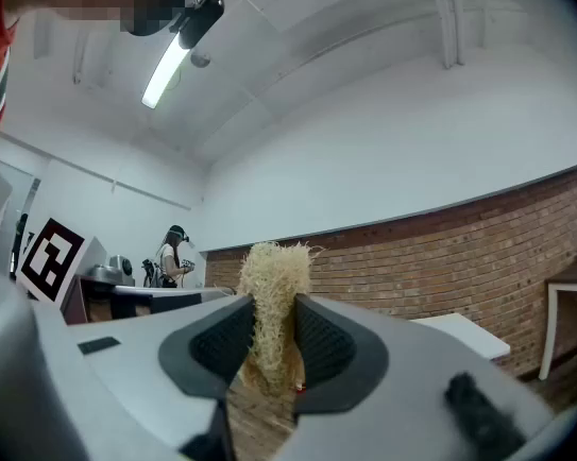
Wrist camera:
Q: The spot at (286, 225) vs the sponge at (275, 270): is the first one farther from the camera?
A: yes
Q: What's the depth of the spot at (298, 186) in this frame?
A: 5.1 feet
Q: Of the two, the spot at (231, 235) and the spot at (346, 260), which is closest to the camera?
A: the spot at (346, 260)
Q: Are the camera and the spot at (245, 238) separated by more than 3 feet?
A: yes
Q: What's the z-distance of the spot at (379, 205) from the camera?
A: 3.6 feet
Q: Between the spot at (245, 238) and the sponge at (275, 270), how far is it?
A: 5.8 feet
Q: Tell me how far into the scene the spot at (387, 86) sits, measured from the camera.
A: 3.9 feet
